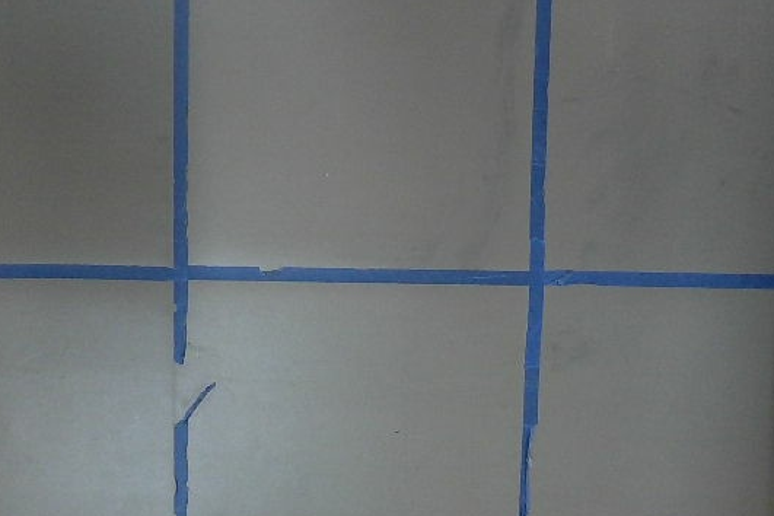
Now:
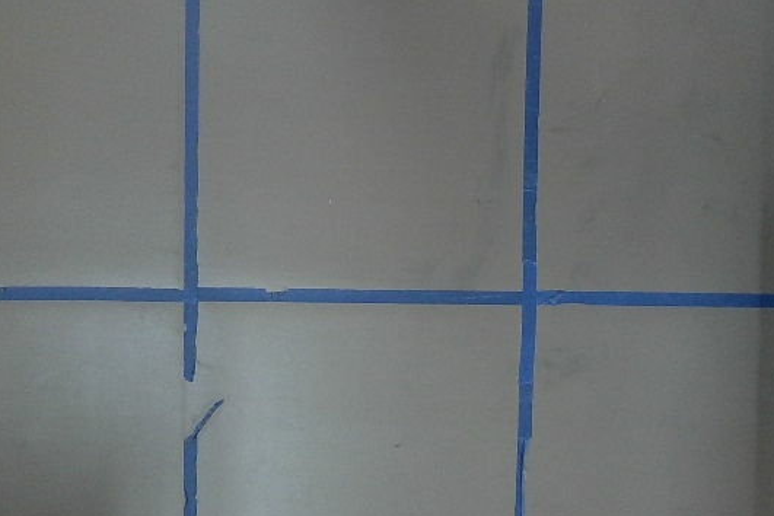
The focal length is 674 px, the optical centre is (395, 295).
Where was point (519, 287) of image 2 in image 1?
[526, 267]
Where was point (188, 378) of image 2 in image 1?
[179, 360]
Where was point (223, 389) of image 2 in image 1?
[215, 373]
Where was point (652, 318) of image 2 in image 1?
[665, 300]
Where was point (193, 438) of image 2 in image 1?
[183, 423]
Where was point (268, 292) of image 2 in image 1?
[263, 270]
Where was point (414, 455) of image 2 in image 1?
[415, 442]
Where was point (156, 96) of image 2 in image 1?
[144, 63]
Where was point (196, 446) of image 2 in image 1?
[187, 432]
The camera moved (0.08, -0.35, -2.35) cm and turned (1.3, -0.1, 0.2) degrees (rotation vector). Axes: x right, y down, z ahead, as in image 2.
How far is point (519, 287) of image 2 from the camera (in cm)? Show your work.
Match in image 1: (526, 267)
Lens distortion: small
Without the rotation = (526, 267) rotated by (-1.3, 0.1, -0.2) degrees = (527, 282)
Shift in x = 527 - 519 = 8 px, too small to triangulate
Estimated depth ~ 49.0 cm
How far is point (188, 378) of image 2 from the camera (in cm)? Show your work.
Match in image 1: (179, 360)
Lens distortion: small
Without the rotation = (179, 360) rotated by (-1.3, 0.1, -0.2) degrees = (180, 376)
Shift in x = 180 - 188 = -8 px, too small to triangulate
Estimated depth ~ 50.0 cm
